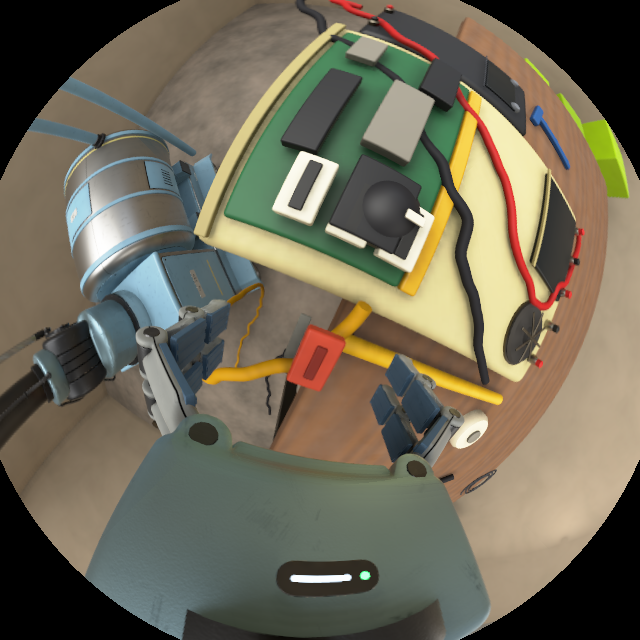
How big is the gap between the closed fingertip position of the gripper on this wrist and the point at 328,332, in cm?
3.6

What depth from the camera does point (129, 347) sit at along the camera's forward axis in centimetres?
34.1

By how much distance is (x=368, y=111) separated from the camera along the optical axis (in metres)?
0.11

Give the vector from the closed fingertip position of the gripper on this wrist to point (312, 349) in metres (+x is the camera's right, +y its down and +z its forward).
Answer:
(0.003, -0.004, 0.023)

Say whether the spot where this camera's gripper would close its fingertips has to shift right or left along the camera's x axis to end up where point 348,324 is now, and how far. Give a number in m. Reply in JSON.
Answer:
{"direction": "right", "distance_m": 0.033}

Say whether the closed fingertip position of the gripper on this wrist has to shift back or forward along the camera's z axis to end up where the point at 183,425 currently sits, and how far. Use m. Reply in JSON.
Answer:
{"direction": "back", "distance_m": 0.105}

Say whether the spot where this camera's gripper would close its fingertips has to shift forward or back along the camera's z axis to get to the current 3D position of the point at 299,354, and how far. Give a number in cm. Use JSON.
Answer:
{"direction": "forward", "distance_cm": 2.4}

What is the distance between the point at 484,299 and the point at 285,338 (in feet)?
3.23

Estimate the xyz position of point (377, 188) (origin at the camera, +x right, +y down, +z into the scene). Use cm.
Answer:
(3.8, -8.8, 11.8)

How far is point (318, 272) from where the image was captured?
0.558ft

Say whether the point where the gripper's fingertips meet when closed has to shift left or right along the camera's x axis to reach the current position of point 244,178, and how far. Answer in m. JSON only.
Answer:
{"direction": "left", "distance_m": 0.051}

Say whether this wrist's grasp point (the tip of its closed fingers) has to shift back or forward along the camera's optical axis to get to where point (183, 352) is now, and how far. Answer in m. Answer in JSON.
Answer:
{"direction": "back", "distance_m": 0.066}

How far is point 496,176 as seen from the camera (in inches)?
5.26

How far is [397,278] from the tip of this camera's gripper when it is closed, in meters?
0.10

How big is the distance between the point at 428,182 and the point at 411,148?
0.118ft

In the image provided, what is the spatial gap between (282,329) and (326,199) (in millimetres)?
960

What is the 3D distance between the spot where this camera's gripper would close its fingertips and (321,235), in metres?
0.09

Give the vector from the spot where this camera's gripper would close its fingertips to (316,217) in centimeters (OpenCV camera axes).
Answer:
(0.7, -10.6, 0.1)

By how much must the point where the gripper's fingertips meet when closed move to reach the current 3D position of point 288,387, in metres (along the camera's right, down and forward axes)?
(-0.119, 0.247, 0.673)

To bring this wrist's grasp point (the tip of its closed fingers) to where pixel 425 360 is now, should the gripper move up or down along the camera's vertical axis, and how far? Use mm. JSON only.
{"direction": "down", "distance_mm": 27}
